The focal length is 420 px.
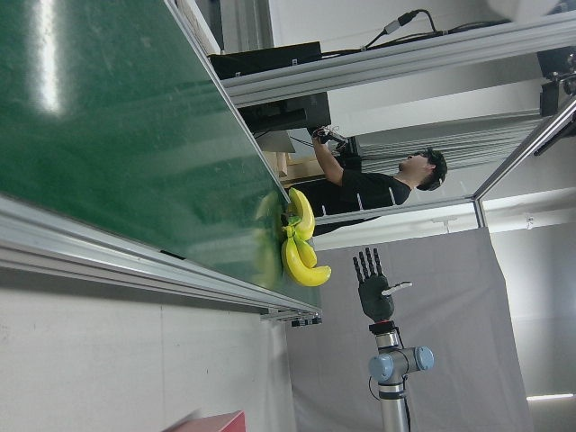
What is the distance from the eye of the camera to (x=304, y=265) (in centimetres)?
97.5

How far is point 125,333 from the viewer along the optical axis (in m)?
0.623

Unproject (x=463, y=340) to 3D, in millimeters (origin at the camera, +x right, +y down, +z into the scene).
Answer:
(707, 508, 1693)

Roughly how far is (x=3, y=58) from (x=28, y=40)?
0.025 metres

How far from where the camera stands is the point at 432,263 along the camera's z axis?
179.9cm

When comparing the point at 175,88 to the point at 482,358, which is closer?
the point at 175,88

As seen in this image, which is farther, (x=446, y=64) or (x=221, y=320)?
(x=221, y=320)

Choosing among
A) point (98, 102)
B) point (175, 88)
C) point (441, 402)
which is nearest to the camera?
point (98, 102)

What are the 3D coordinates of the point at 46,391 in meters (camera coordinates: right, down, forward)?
(-0.267, 0.193, 0.453)

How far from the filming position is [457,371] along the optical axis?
65.54 inches

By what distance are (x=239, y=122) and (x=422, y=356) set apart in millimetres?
1023

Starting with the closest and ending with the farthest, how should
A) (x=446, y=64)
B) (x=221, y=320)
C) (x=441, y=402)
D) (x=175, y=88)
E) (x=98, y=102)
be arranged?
(x=98, y=102), (x=175, y=88), (x=446, y=64), (x=221, y=320), (x=441, y=402)

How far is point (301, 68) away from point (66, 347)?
586 mm

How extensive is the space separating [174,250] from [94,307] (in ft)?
0.928

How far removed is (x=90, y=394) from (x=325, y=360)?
1386 mm

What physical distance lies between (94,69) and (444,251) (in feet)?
5.733

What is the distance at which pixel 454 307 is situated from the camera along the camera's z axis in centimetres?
173.3

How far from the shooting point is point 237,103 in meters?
0.817

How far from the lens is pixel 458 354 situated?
1.682 metres

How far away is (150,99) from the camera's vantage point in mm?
344

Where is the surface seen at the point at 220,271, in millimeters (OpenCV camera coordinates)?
(-77, 62, 463)

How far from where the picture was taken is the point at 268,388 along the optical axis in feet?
4.637

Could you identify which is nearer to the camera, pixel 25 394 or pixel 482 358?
pixel 25 394
